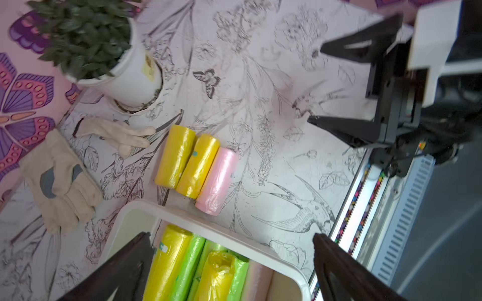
**vertically in the picture, does the yellow roll seen at 193,178 go down or up to reach the green roll seen at 181,285?**
Down.

**Is the pink roll seen at 209,201 too wide for fingers limited to a 1 inch opening? (yes/no)**
Yes.

**Looking at the gripper camera image, is the yellow roll seen at 193,178 narrower than 0.8 inches? (yes/no)**
No.

**To land on the green roll seen at 181,285, should the pink roll seen at 209,201 move up or down on screen?**
Down.

